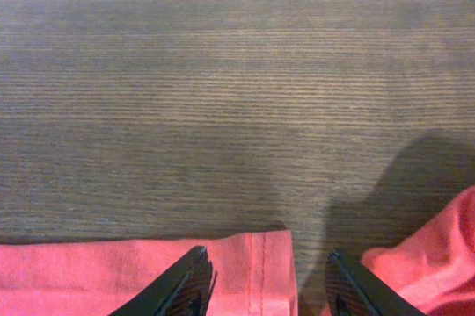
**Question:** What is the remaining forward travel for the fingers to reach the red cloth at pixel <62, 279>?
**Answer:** Approx. 2.5 centimeters.

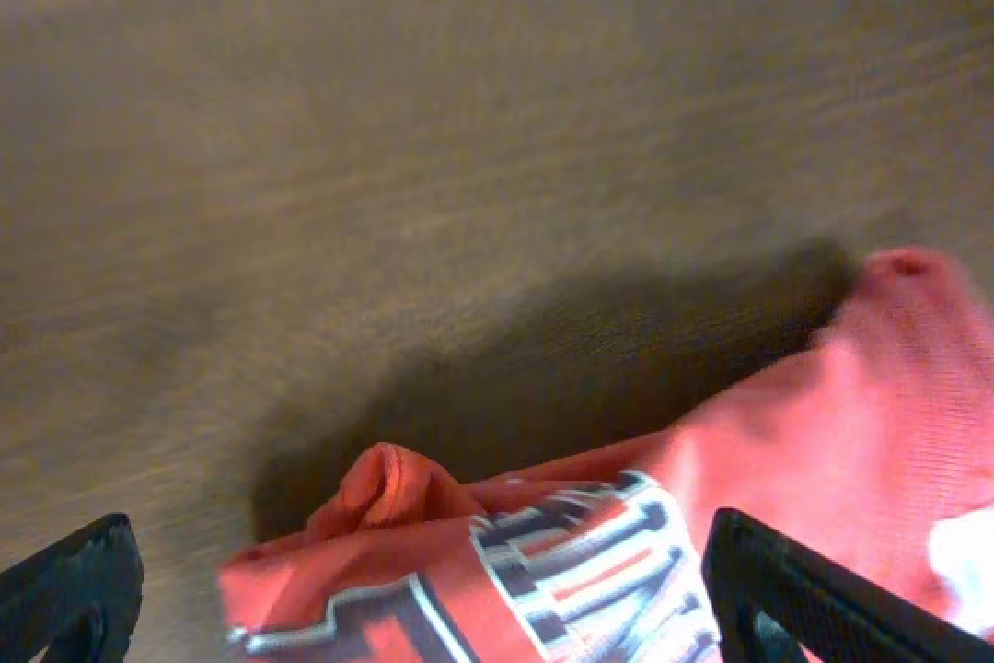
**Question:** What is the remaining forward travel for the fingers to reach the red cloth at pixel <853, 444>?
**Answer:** Approx. 6.8 centimeters.

